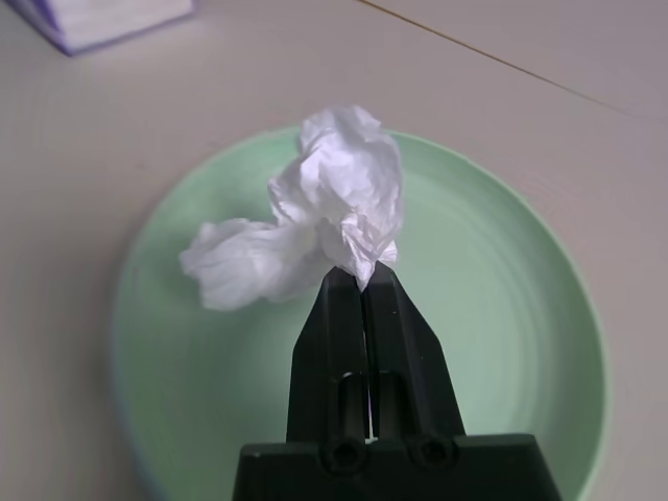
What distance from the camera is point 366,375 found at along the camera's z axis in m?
0.084

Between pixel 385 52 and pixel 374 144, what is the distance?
230 millimetres

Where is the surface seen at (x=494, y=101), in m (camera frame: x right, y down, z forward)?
(0.123, -0.110, 0.302)

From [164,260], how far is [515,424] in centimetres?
15.6

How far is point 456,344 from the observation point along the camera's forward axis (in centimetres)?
17.8

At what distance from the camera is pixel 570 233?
0.778 feet

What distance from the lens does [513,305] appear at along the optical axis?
0.192m

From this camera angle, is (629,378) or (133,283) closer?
(133,283)

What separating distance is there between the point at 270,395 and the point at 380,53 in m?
0.257

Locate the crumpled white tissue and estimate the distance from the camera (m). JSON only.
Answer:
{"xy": [313, 223], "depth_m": 0.123}

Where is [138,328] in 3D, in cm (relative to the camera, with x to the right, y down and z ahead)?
(-7.2, 2.9, 15.5)

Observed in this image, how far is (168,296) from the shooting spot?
0.536 feet

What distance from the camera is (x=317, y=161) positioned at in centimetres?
11.4

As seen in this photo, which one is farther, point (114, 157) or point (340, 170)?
point (114, 157)

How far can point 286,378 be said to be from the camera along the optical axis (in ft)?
0.526

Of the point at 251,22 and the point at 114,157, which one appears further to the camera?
the point at 251,22

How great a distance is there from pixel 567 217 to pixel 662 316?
71 millimetres

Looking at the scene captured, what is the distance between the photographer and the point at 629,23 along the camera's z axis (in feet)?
1.453
